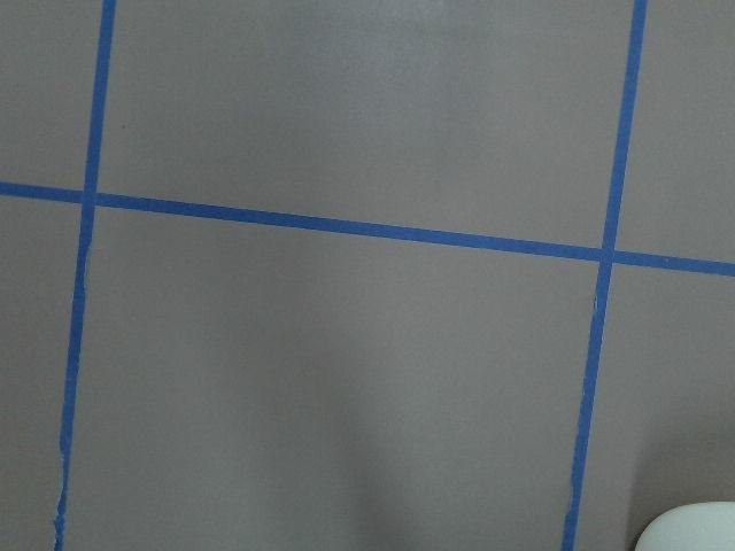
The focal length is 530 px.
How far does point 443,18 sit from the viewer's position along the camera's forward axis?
40.2 cm

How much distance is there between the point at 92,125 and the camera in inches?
15.91

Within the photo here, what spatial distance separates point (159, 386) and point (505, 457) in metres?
0.278

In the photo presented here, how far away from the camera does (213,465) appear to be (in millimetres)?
417

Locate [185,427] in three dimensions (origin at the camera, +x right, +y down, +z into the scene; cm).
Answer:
(-14.3, 12.0, 41.5)

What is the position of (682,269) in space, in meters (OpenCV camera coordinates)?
(0.244, -0.004, 0.413)

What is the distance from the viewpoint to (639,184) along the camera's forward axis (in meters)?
0.410

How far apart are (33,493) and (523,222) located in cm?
43.8

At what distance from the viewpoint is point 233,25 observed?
40.1 centimetres

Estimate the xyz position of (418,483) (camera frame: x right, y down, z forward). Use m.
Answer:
(0.039, 0.166, 0.419)

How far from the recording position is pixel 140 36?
401 millimetres

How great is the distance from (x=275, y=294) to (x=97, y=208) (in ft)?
0.496

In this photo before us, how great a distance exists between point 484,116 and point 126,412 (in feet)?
1.179

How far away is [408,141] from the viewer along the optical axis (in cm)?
40.7

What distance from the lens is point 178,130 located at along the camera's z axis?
15.94 inches

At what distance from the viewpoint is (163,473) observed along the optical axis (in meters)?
0.417

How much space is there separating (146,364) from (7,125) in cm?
21.1

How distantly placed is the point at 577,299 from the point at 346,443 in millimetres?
213
